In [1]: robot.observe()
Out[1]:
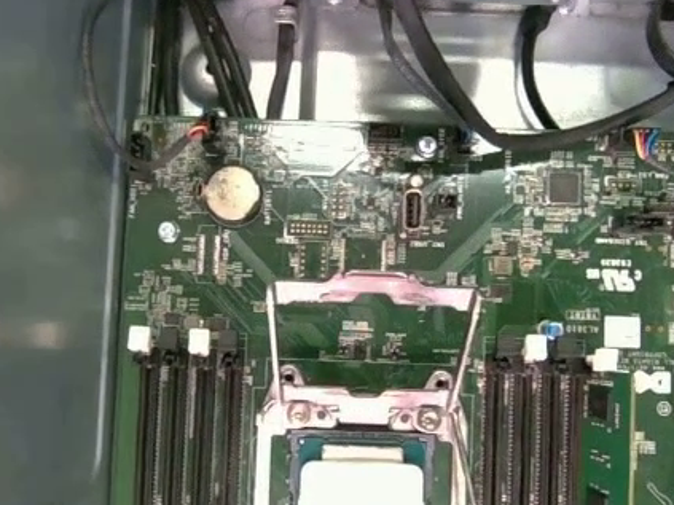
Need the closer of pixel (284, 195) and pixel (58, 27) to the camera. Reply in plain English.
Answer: Pixel (58, 27) sits closer.
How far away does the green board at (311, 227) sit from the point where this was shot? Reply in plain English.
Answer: I'd say 23.6 centimetres.
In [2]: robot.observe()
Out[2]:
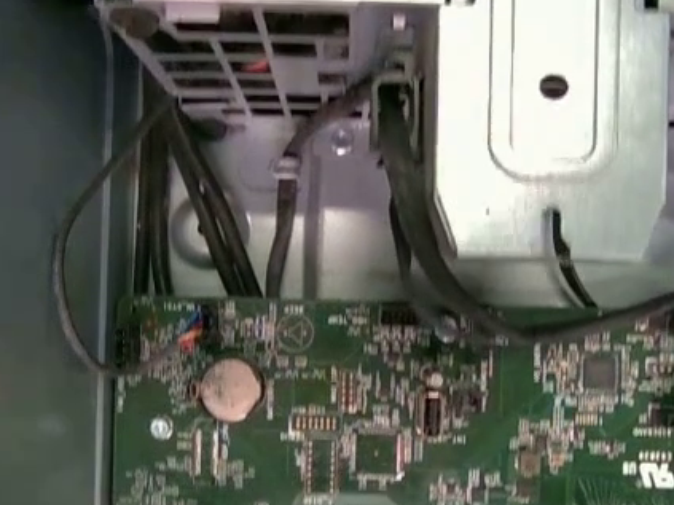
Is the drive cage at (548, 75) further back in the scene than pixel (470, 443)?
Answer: no
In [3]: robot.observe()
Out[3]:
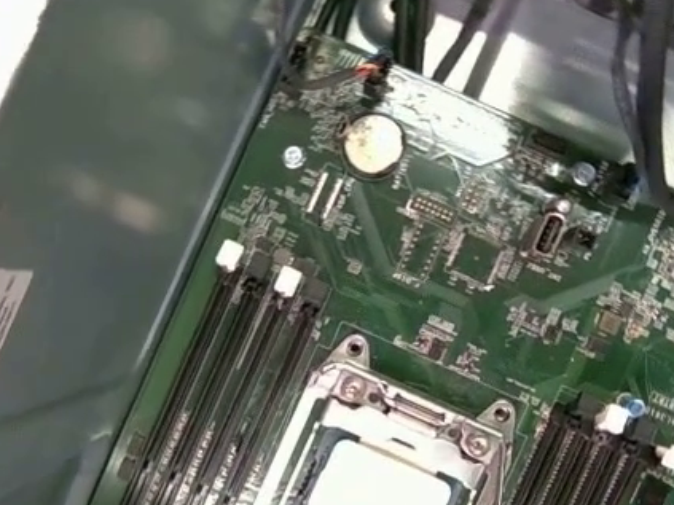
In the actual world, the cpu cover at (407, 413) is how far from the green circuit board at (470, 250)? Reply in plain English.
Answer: 6.0 centimetres or so.
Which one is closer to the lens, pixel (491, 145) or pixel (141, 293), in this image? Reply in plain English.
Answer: Pixel (141, 293) is in front.
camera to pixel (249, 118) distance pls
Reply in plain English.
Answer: The depth is 21.8 centimetres.
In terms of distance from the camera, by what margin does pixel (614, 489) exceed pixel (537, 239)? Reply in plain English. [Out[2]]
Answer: Close to 7.5 centimetres.
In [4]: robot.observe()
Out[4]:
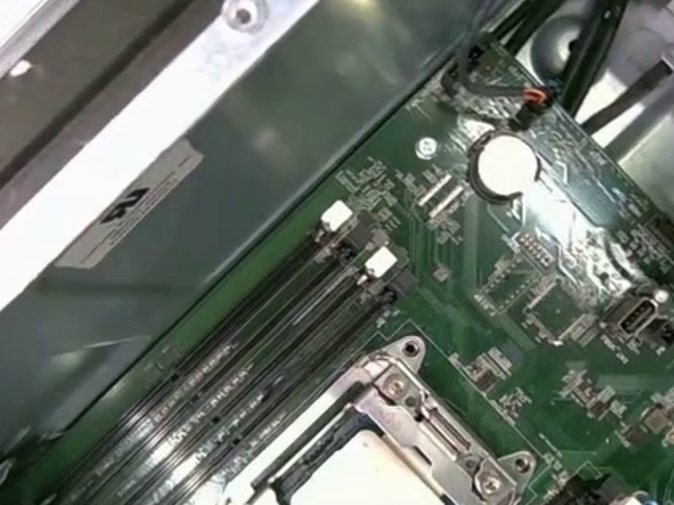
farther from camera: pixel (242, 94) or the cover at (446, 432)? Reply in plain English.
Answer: The more distant is the cover at (446, 432).
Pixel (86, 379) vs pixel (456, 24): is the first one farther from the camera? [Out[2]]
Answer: yes
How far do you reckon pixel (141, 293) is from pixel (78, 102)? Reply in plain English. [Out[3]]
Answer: That's roughly 8.5 centimetres.
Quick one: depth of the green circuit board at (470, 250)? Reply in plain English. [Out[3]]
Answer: That's 22.0 centimetres.
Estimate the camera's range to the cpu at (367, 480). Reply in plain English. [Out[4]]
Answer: 20.6 centimetres.
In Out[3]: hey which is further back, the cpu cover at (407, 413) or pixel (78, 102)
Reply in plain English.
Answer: It would be the cpu cover at (407, 413).
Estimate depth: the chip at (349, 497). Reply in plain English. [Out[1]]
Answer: It's roughly 21.3 centimetres from the lens.
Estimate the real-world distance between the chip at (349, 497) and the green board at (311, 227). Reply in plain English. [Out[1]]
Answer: Around 9.8 centimetres, point to point.
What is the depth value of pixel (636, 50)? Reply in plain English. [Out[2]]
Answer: Roughly 13.3 centimetres.
